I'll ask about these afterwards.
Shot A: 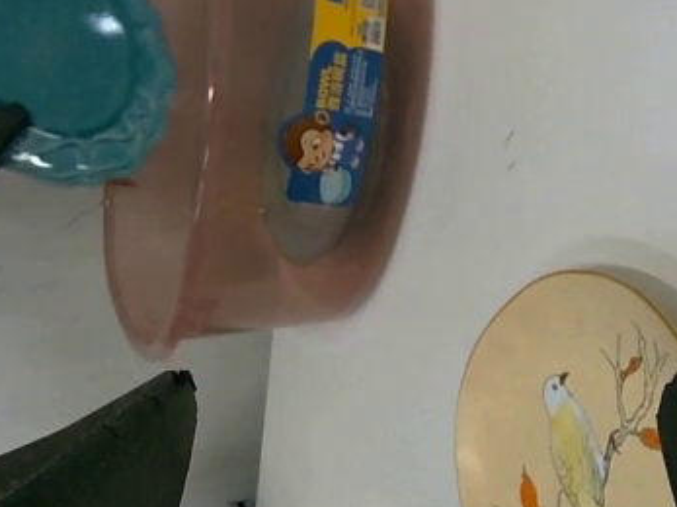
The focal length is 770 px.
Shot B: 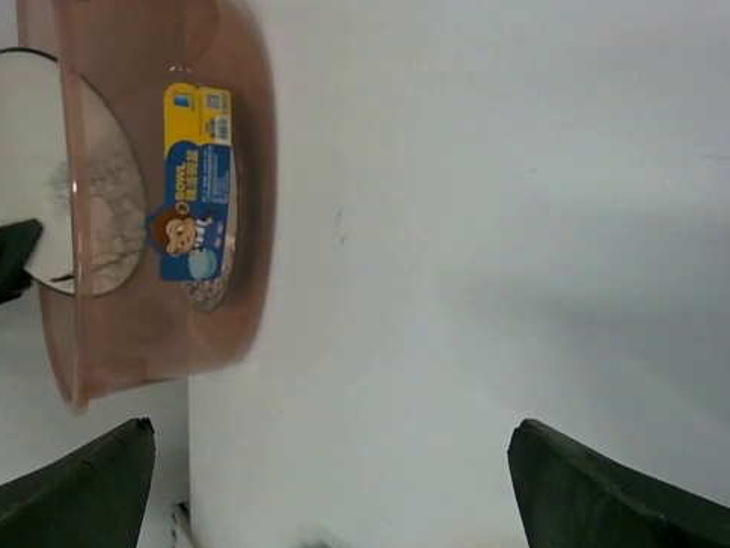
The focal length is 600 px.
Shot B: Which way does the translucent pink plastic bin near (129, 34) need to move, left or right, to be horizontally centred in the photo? Right.
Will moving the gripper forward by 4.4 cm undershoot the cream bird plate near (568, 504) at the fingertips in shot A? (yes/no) Yes.
